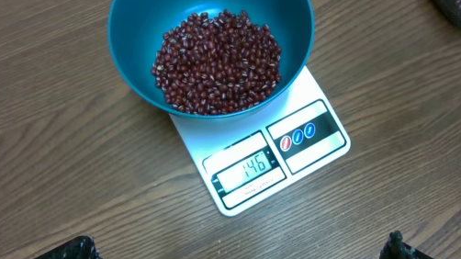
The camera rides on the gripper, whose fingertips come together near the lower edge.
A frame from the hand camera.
### how far ahead of the gripper tips is the bowl at 152,5 along its axis
I need it in centimetres.
24 centimeters

### how far ahead of the gripper tips is the display at 252,166 along its axis
I need it in centimetres.
19 centimeters

### In the left-right direction, how far is the bowl at 152,5 from the fingers in centimetres?
left 8 centimeters

### left/right distance from the fingertips to the display at 252,166
I need it in centimetres.
right 1 centimeter

